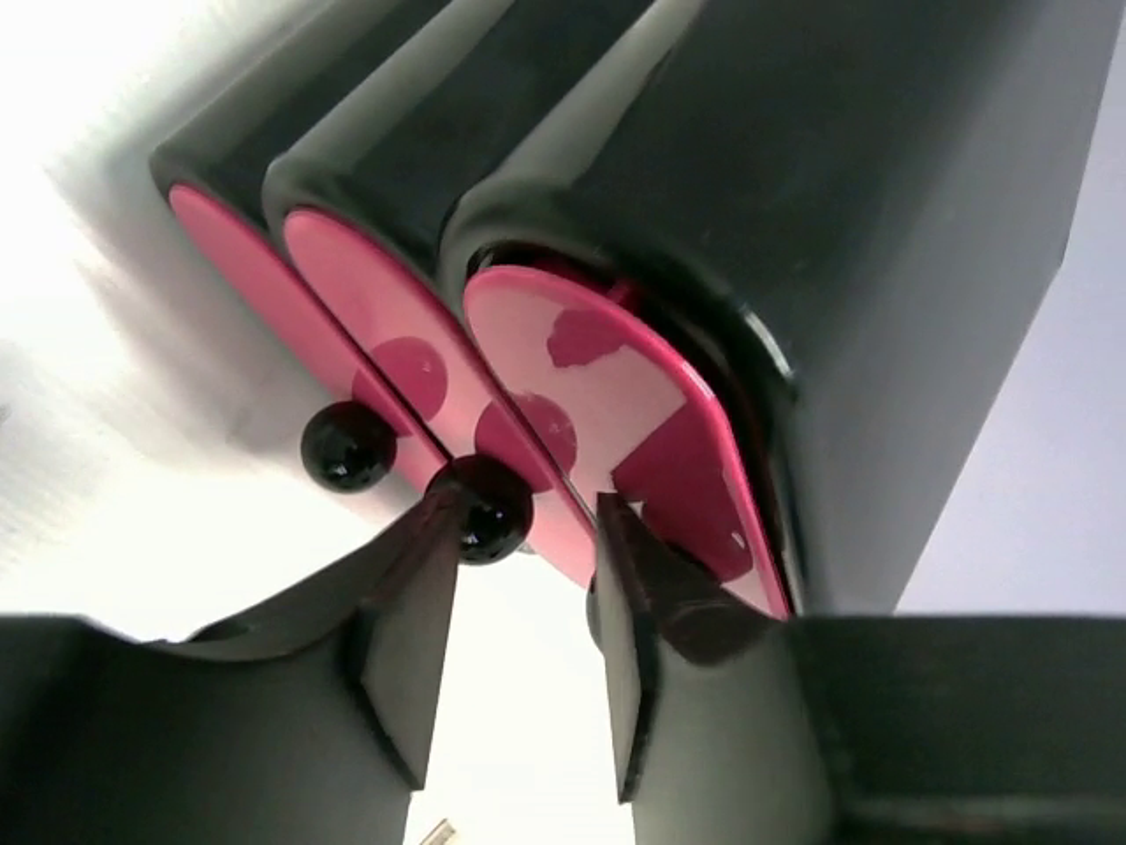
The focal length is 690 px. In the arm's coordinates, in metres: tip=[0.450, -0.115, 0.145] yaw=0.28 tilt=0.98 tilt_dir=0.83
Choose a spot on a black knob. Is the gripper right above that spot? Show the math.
Black knob: at (345, 439)
Where the gripper would land: (225, 377)
Error right in the picture ≈ 0.013 m
Error up in the picture ≈ -0.014 m
Picture right, in the arm's axes = (cos(yaw), sin(yaw)) = (cos(0.28), sin(0.28)) = (0.961, 0.276)
Picture up, in the arm's axes = (-sin(yaw), cos(yaw)) = (-0.276, 0.961)
Move = error right × picture right + error up × picture up = 0.013 × (0.961, 0.276) + (-0.014) × (-0.276, 0.961) = (0.016, -0.010) m
New position = tip + move = (0.450, -0.115) + (0.016, -0.010) = (0.466, -0.125) m
Length of the move = √(0.016² + (-0.010)²) = 0.019 m
Lined up (within 0.02 m)? 0.019 < 0.02, so yes
